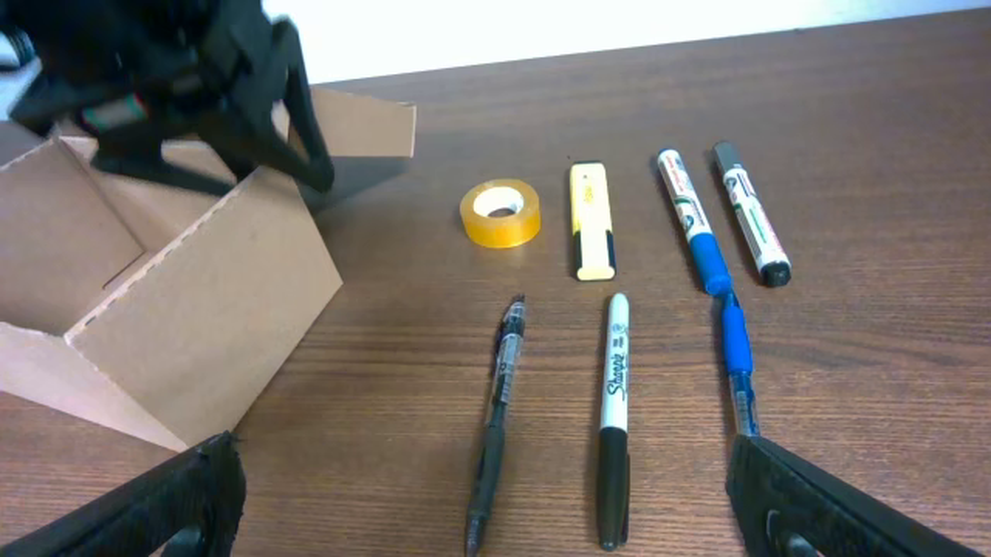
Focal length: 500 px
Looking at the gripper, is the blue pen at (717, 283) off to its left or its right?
Right.
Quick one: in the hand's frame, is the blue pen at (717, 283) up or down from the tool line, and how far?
Down by 0.049 m.
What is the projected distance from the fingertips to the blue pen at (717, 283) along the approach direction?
Approximately 0.182 m.
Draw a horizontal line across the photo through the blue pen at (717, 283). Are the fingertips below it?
Yes.
